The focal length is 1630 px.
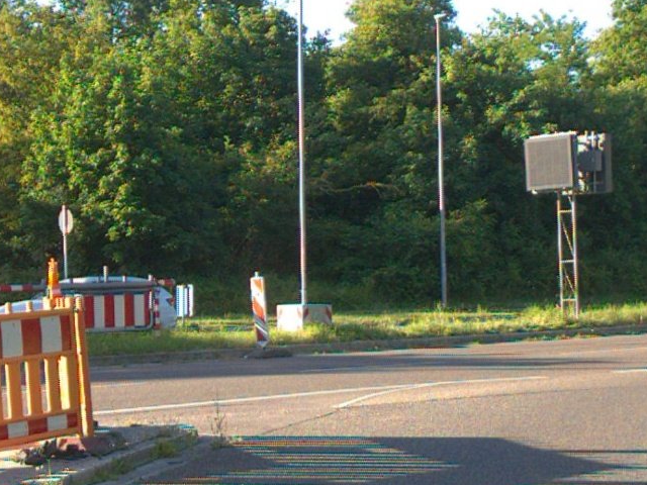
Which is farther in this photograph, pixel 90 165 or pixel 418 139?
pixel 418 139

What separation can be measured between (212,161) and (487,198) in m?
11.4

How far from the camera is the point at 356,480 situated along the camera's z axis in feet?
37.3

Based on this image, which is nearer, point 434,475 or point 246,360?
point 434,475

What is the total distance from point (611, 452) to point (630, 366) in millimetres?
10666

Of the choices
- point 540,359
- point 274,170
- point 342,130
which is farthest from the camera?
point 342,130

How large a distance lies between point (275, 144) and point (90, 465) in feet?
187

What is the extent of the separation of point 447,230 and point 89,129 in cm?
1379

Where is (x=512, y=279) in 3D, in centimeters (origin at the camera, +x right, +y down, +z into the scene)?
(715, 136, 6278)

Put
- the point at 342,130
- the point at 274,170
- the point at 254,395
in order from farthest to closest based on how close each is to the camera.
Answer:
1. the point at 342,130
2. the point at 274,170
3. the point at 254,395

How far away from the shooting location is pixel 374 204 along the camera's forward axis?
2554 inches

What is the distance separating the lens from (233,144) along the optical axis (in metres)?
59.6

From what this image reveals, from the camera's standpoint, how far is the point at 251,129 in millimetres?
67419

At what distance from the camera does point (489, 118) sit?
65.9 meters

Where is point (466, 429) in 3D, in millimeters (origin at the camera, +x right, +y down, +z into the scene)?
(1286, 1615, 14855)

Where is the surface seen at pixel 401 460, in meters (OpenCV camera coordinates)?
(0.60, 1.60, 12.64)

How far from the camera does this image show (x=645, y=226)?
6934 centimetres

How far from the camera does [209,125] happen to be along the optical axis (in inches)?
2710

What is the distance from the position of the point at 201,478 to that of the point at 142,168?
43.8 meters

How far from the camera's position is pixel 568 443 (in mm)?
13812

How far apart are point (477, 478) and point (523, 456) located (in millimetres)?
1378

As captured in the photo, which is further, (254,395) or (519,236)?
(519,236)

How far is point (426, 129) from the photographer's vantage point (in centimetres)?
6348
